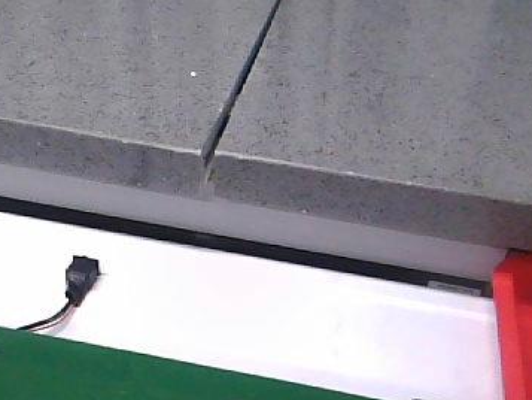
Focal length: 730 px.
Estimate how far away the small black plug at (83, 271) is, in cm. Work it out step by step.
Real size ≈ 3.4 cm
Endpoints: (69, 297), (91, 258)
Apparent size = √((91 - 69)² + (297 - 258)²) = 45 px
Depth = focal length × real size / apparent size = 730 × 3.4 / 45 = 55.2 cm
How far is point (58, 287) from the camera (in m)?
0.539
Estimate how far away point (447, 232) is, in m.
0.509
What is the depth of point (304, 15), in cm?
68.3
